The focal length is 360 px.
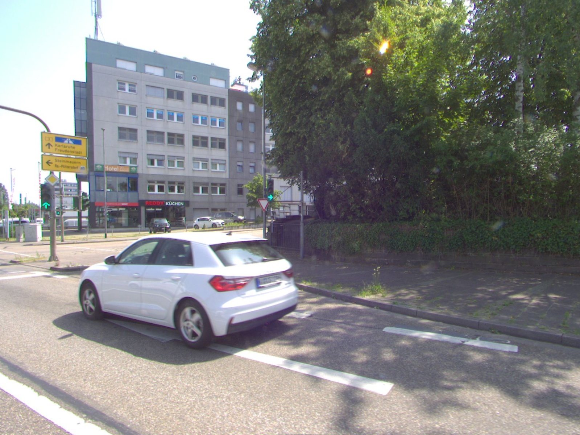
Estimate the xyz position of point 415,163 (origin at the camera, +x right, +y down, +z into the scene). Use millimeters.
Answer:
(3754, -1558, 10539)

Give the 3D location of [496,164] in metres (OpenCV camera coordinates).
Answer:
(5.57, -1.38, 9.41)

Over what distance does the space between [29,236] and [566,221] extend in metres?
39.5

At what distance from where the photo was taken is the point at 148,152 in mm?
48478

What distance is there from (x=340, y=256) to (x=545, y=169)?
6.41 meters

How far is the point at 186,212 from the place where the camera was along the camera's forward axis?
50838mm

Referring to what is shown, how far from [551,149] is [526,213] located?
5.46 ft

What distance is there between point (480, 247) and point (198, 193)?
4610 centimetres

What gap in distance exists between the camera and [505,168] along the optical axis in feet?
30.9

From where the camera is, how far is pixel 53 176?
53.9 feet

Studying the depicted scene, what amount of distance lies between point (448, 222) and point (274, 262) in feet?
25.0

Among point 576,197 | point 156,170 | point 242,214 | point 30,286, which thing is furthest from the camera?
point 242,214

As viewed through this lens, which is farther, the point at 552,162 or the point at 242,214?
the point at 242,214

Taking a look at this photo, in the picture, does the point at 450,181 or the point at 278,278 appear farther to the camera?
the point at 450,181

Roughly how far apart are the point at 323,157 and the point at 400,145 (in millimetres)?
3978

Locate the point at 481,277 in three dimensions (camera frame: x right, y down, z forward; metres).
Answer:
(4.93, 1.48, 8.94)

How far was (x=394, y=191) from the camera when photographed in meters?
11.4

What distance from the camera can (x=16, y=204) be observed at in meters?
35.4

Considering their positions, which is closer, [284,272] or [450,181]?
[284,272]

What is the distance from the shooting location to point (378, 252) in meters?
11.6

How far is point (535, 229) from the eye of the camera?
907cm

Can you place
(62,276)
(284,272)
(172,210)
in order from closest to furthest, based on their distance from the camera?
(284,272) < (62,276) < (172,210)

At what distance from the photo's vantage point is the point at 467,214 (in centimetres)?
1124
